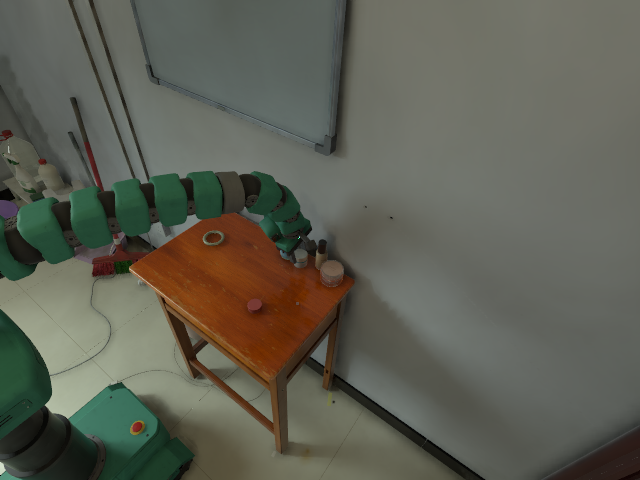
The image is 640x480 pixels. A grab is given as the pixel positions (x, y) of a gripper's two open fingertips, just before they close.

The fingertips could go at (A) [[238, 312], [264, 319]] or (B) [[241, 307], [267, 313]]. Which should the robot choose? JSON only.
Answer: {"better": "B", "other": "slips"}

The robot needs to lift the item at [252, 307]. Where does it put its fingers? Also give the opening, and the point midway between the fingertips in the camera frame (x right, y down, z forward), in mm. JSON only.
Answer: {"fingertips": [[243, 309], [266, 306]], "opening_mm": 64, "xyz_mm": [-184, 193, 1026]}

